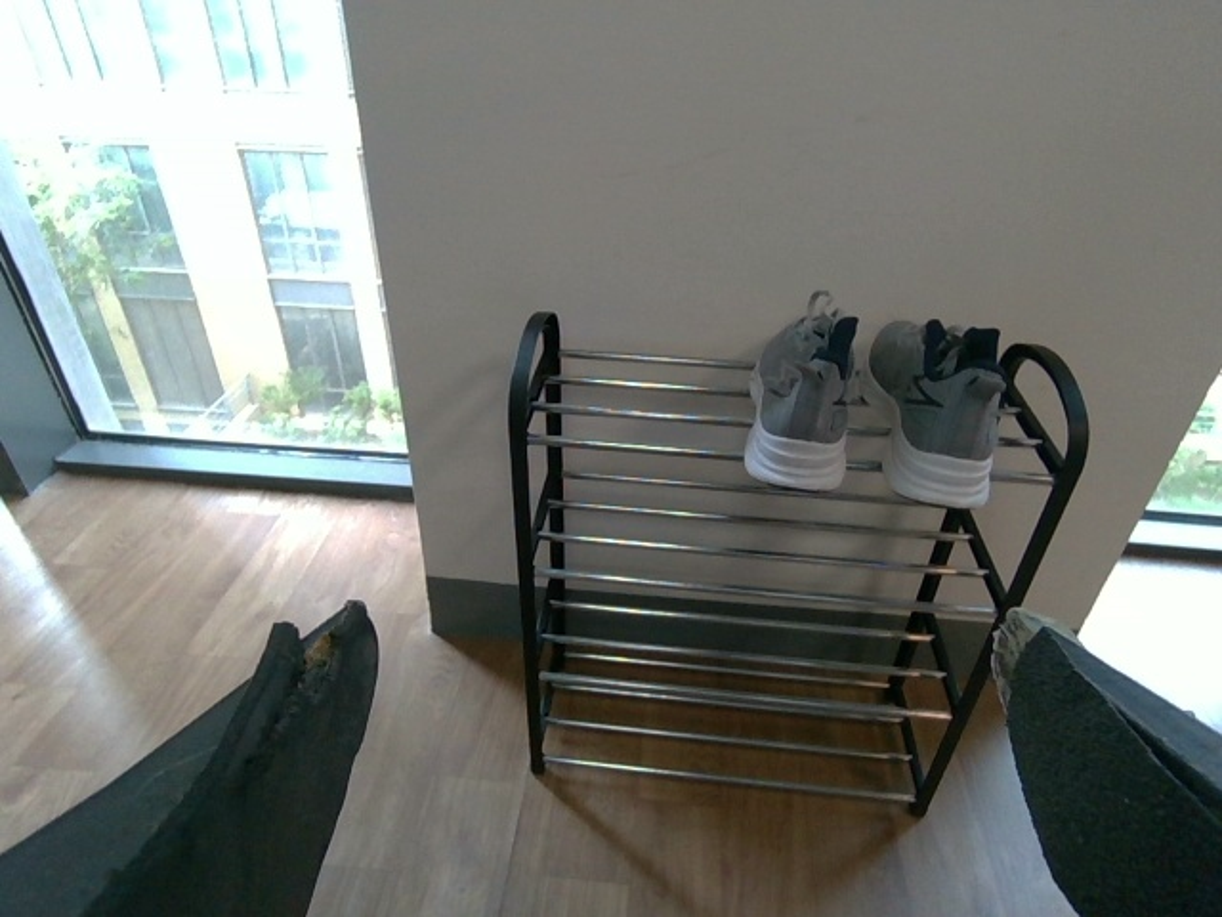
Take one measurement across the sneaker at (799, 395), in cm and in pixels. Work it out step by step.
True size: about 14.9 cm
Endpoints: (793, 486), (806, 315)
Size in pixels = sqrt((806 - 793)^2 + (486 - 315)^2) = 171 px
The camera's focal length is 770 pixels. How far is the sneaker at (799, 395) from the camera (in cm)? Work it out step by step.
Distance from the camera = focal length * true size / size in pixels = 770 * 14.9 / 171 = 67.1 cm
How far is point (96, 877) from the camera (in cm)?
5.7
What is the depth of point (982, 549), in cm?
84.5
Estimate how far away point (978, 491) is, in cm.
61.9
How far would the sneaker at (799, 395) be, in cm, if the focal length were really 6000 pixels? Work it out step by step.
Distance from the camera = focal length * true size / size in pixels = 6000 * 14.9 / 171 = 522.8 cm
